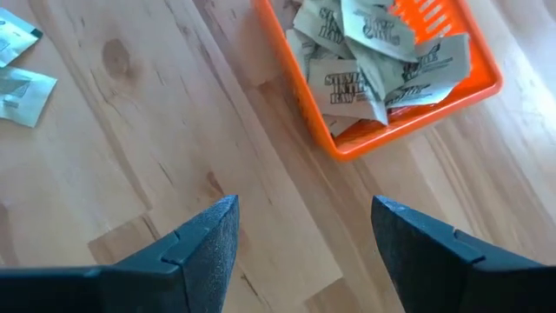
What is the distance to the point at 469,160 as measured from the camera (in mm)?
215

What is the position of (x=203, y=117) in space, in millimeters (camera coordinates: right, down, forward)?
(-53, -27, 194)

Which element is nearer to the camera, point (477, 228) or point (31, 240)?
point (31, 240)

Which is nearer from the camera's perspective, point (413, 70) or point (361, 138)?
point (361, 138)

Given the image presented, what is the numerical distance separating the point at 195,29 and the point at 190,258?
0.184m

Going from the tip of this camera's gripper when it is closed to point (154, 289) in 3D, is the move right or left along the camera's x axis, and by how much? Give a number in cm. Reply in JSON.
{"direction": "left", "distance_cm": 3.3}

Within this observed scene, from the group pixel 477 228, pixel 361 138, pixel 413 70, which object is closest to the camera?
pixel 361 138

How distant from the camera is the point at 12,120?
17.6 centimetres

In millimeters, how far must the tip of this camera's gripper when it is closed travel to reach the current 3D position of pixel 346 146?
64

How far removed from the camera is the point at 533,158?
0.222 meters

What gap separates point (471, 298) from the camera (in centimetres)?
5.8

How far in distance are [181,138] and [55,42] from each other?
0.106 m

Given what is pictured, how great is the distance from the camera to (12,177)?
0.570 ft

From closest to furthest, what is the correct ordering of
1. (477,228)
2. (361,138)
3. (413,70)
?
(361,138) < (413,70) < (477,228)

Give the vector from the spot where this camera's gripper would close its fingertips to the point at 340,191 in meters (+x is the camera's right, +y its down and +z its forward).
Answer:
(0.030, 0.005, 0.090)

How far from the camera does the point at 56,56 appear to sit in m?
0.186

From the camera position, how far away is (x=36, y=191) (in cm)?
17.4

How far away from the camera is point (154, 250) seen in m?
0.065

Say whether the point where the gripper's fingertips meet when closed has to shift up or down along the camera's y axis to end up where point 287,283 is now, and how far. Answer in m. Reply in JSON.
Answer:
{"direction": "down", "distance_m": 0.064}

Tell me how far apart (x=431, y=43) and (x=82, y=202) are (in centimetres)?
24.2

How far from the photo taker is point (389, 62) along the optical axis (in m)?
0.181

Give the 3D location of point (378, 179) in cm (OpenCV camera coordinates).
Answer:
(7.0, 1.6, 20.4)

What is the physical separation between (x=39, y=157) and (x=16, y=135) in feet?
0.067

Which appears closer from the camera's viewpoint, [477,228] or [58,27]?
[58,27]

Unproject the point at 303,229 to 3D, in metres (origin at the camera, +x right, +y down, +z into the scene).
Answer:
(0.015, 0.048, 0.193)

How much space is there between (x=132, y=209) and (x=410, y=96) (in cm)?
18.9

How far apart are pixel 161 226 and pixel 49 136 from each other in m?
0.092
